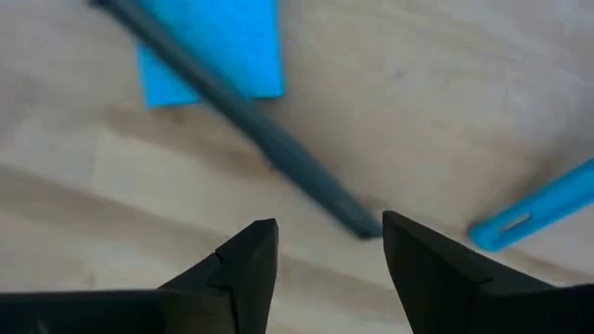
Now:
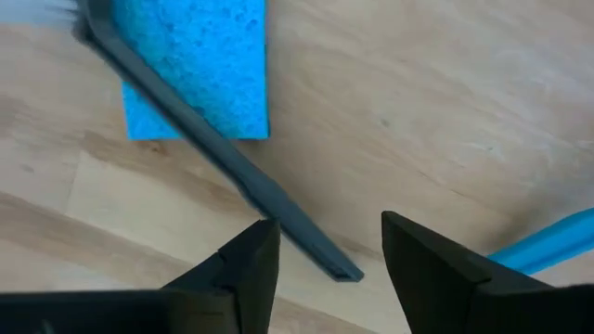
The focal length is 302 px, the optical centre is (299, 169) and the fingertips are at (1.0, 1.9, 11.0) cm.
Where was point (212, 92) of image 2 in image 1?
[225, 50]
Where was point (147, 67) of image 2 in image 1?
[159, 26]
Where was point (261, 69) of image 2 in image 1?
[274, 22]
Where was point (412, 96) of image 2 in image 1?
[426, 47]
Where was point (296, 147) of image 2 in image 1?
[313, 103]
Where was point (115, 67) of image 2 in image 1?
[130, 29]
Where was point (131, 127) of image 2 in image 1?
[148, 93]
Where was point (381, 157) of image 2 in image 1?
[398, 108]
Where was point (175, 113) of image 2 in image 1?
[192, 75]
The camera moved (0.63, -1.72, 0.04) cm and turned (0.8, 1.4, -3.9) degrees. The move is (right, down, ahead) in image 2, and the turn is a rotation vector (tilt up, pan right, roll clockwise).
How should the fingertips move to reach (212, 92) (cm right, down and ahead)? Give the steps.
In image 1: (225, 50)
Lens distortion: small
Corrected for the turn = (225, 50) rotated by (-0.8, -1.4, 3.9) degrees = (226, 49)
Shift in y = 49 - 92 = -43 px
Pixels from centre = 49 - 169 = -120 px
Depth = (focal length * move down - pixels from centre * move ahead) / shift = (302 * (-1.72) - (-120) * 0.04) / (-43) = (-519.44 - (-4.8)) / (-43) = -514.64 / (-43) = 12.0 cm
Right of the camera = (x - centre x) * depth / focal length = (212 - 299) * 12.0 / 302 = -3.5 cm
Down from the camera = (y - centre y) * depth / focal length = (92 - 169) * 12.0 / 302 = -3.1 cm
Offset = (right, down, depth) - fingertips = (-3.5, -3.1, 12.0) - (1.0, 1.9, 11.0) = (-4.5, -5.0, 1.0) cm
Between the fingers? no
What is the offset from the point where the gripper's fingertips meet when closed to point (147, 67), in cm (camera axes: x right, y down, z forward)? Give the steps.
In image 1: (159, 26)
Lens distortion: small
Corrected for the turn = (159, 26) rotated by (-0.8, -1.4, 3.9) degrees = (161, 20)
Shift in y = 20 - 67 = -47 px
Pixels from centre = 20 - 169 = -149 px
Depth = (focal length * move down - pixels from centre * move ahead) / shift = (302 * (-1.72) - (-149) * 0.04) / (-47) = (-519.44 - (-5.96)) / (-47) = -513.48 / (-47) = 10.9 cm
Right of the camera ~ -5.6 cm
Down from the camera ~ -3.8 cm
Offset = (right, down, depth) - fingertips = (-5.6, -3.8, 10.9) - (1.0, 1.9, 11.0) = (-6.6, -5.7, -0.1) cm
Between the fingers? no
